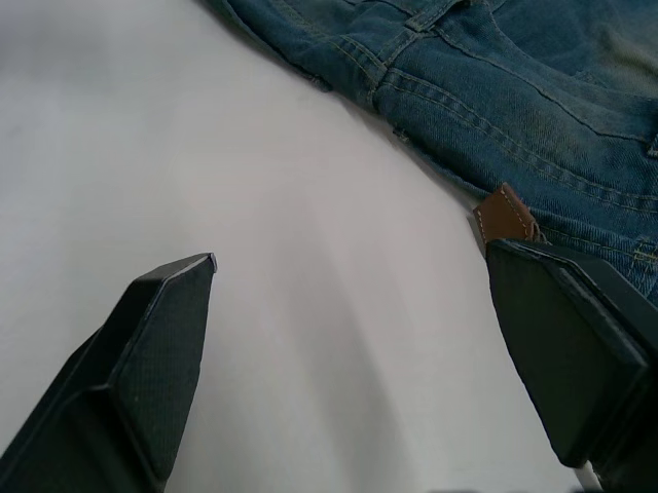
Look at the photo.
Query: With the point at (x=521, y=305) as zero, what's the depth of the point at (x=266, y=240) (cm)? Digits only.
Result: 10.6
Query: With the point at (x=158, y=422) as zero, what's the depth of the point at (x=425, y=106) (cm)? Digits only.
Result: 17.1
Query: With the point at (x=284, y=478) as zero, what's the depth of the point at (x=316, y=309) (cm)? Digits only.
Result: 3.4
Query: What's the range from the camera to the point at (x=283, y=351) (cm)? Digits only.
Result: 15.9
Query: How much distance lies between the point at (x=158, y=422) and the point at (x=425, y=106), point to point (cm)? Digits only.
Result: 22.2
Query: What's the straight distance from the point at (x=283, y=351) over to the point at (x=521, y=305) (cm)? Digits only.
Result: 10.1
Query: how far away is the point at (x=284, y=478) from the point at (x=266, y=240)
[cm] Digits only.
Result: 9.7
